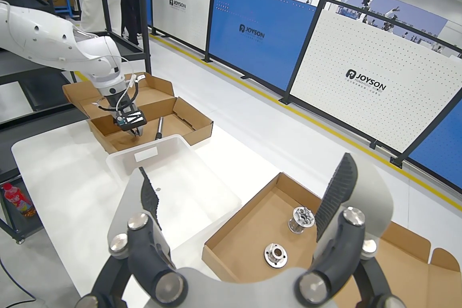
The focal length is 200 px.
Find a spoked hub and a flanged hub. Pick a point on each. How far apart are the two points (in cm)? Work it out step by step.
Spoked hub: at (302, 219), depth ≈ 49.3 cm
Flanged hub: at (275, 254), depth ≈ 45.9 cm
Difference across the image ≈ 10.0 cm
Depth difference = 49.3 - 45.9 = 3.4 cm
Total distance = √(difference across the image² + depth difference²) = √(10.0² + 3.4²) = 10.6 cm
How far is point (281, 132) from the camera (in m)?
1.849
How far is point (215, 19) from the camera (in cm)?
239.1
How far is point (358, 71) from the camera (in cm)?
169.9
